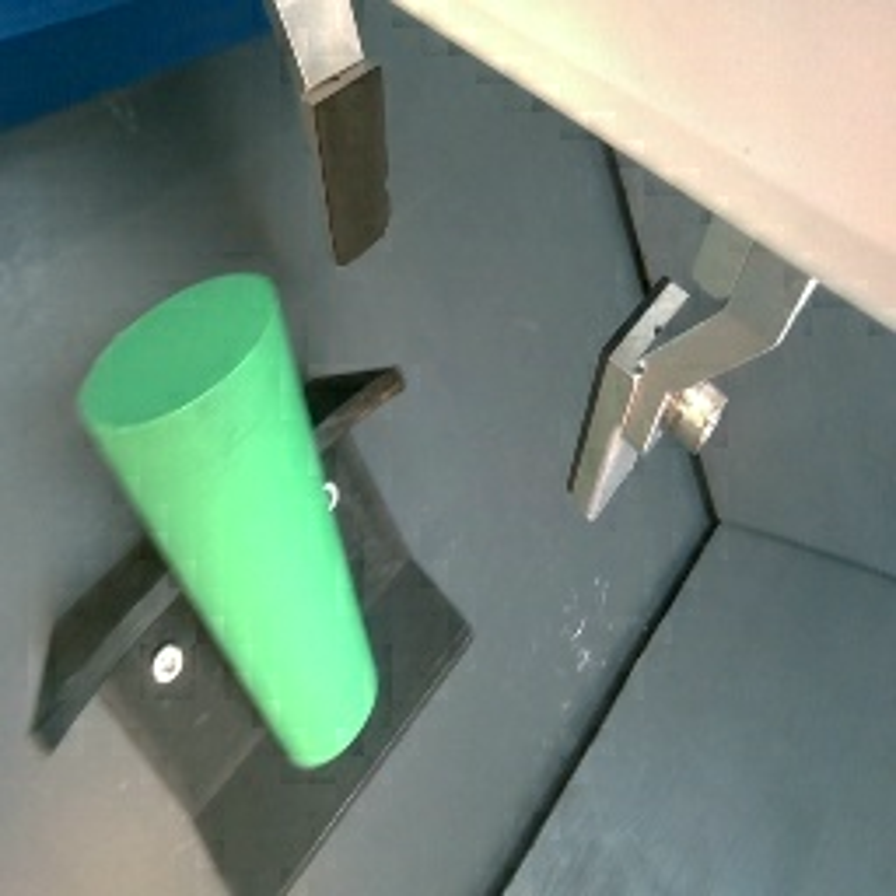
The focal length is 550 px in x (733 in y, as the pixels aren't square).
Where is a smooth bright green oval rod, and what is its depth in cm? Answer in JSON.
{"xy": [197, 407], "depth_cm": 10.6}
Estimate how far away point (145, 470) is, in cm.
11.0
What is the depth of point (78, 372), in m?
0.192
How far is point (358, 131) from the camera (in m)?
0.140
